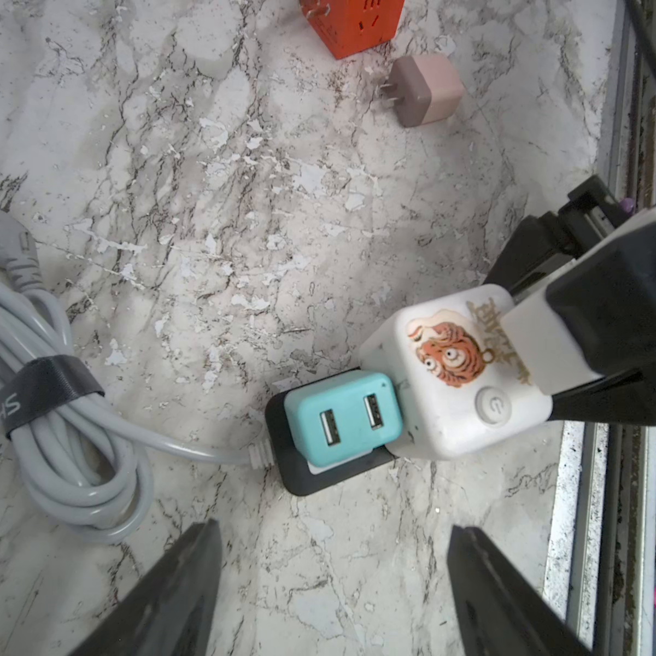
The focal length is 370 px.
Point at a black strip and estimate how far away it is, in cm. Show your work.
Location: (56, 379)
Endpoints: (31, 360), (53, 409)
Span in the image = √((53 - 31)² + (409 - 360)²) = 54 px
True span ≈ 2.4 cm
Distance = focal length × true span / span in the image = 370 × 2.4 / 54 = 16.4 cm
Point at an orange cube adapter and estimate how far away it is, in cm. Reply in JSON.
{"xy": [355, 25], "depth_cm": 28.1}
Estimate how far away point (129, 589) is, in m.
0.179
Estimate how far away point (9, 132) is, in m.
0.239
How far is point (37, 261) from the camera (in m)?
0.208
